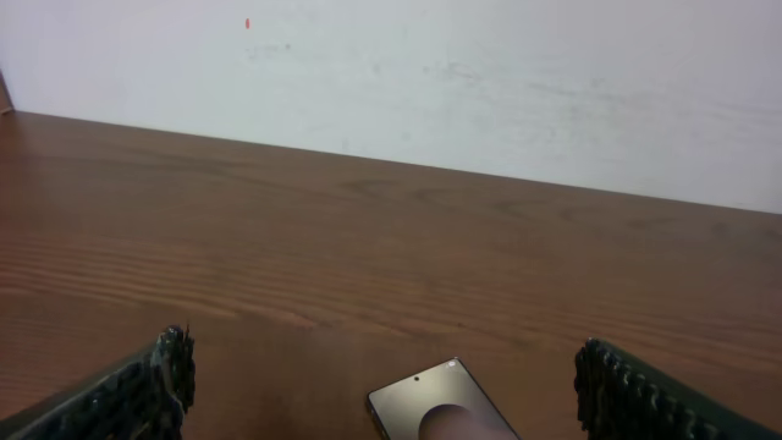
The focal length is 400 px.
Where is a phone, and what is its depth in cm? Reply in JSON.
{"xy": [433, 407], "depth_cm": 25.9}
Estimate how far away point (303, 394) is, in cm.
26.6
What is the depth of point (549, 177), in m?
0.64
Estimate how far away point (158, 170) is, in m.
0.49
